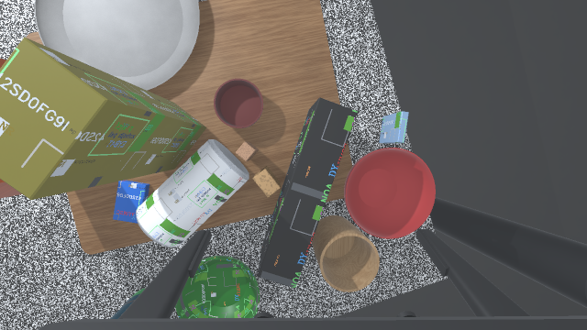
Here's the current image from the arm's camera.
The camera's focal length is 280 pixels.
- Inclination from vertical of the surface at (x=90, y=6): 90°
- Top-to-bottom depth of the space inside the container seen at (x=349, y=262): 8.2 centimeters
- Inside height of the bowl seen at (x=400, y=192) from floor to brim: 4.3 centimeters
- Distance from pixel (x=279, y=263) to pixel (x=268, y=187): 8.3 centimeters
